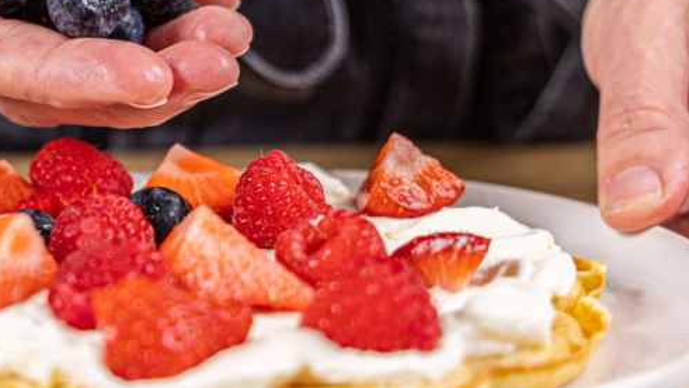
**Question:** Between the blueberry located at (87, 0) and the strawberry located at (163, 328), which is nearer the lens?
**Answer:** strawberry

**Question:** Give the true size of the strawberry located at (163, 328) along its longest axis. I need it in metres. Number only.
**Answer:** 0.029

